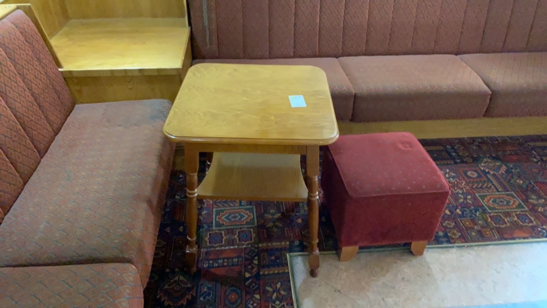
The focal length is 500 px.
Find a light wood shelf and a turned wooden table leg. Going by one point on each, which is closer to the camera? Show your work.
Light wood shelf: pixel (122, 46), depth ≈ 227.3 cm
Turned wooden table leg: pixel (312, 206), depth ≈ 173.3 cm
Depths: 173.3 < 227.3
Answer: turned wooden table leg
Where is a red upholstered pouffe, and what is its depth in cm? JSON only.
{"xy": [382, 190], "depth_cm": 172.8}
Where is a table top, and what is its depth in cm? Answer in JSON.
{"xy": [252, 105], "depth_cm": 172.5}
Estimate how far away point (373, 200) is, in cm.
173.1
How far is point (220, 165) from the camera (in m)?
1.980
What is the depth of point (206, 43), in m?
2.491
